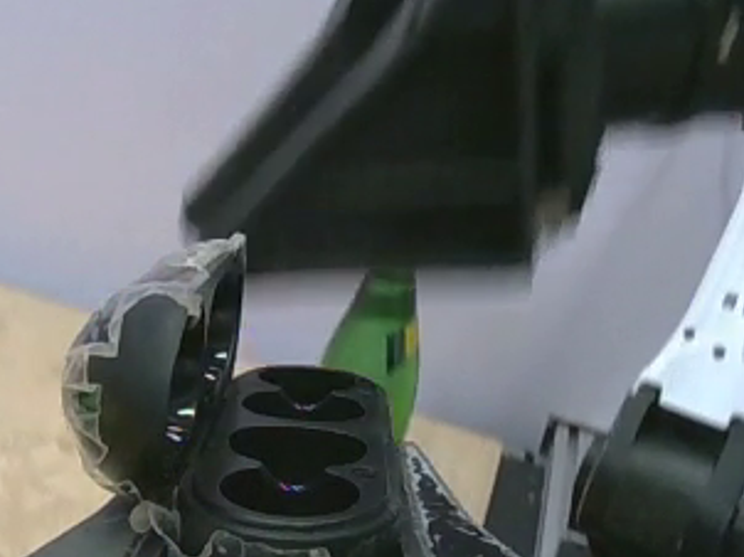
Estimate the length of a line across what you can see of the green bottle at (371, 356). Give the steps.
Actual size ≈ 6.1 cm
Endpoints: (323, 356), (417, 356)
Size in pixels = 417 - 323 = 94 px
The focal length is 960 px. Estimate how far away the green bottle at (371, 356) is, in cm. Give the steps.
Depth = focal length * actual size / size in pixels = 960 * 6.1 / 94 = 62.3 cm
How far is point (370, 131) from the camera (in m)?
0.223
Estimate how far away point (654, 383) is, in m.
0.481
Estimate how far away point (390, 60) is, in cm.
21.7
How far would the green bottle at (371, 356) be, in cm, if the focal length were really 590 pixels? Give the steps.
Depth = focal length * actual size / size in pixels = 590 * 6.1 / 94 = 38.3 cm
